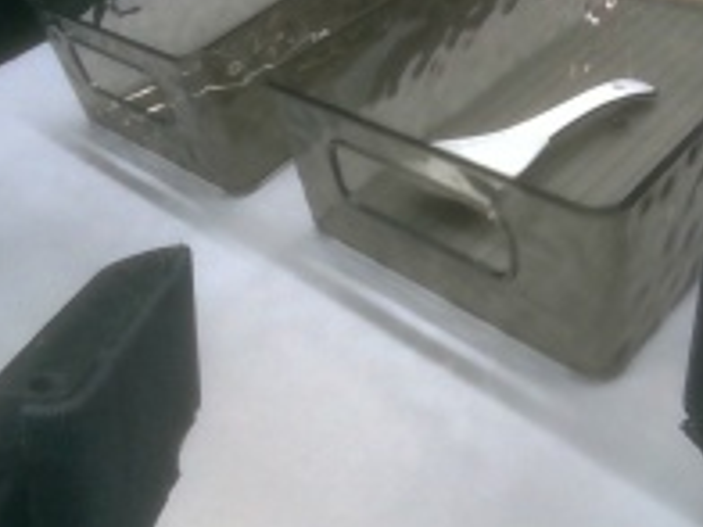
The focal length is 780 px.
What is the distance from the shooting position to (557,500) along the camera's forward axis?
23.3 centimetres

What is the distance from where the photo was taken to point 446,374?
275mm

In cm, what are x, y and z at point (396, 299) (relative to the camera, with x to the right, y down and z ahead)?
(1.8, 1.4, 30.6)

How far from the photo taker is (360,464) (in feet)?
0.84

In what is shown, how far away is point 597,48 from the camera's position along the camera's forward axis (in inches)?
15.92

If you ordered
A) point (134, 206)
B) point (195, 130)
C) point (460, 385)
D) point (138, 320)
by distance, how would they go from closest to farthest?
point (138, 320) < point (460, 385) < point (195, 130) < point (134, 206)

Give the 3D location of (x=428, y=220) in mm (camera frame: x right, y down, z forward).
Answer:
(33, -18, 329)

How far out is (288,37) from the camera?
0.35 metres

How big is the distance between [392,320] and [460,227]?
0.05 metres

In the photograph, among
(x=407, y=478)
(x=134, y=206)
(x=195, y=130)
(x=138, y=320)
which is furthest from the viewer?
(x=134, y=206)

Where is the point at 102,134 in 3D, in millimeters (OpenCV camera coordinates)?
(-140, -73, 442)

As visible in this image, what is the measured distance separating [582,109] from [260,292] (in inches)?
6.44

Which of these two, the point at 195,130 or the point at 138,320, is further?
the point at 195,130

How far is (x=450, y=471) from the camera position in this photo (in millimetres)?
247

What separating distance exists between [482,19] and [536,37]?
0.05 m

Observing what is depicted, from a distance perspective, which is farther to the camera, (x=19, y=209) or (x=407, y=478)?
(x=19, y=209)

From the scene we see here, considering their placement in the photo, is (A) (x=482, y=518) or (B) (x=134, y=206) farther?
(B) (x=134, y=206)

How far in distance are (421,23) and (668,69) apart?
0.13 m

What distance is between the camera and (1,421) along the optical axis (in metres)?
0.07

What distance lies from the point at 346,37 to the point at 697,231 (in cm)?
15.5

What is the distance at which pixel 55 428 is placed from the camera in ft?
0.21

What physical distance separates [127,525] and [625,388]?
0.699 ft

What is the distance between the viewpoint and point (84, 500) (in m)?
0.07
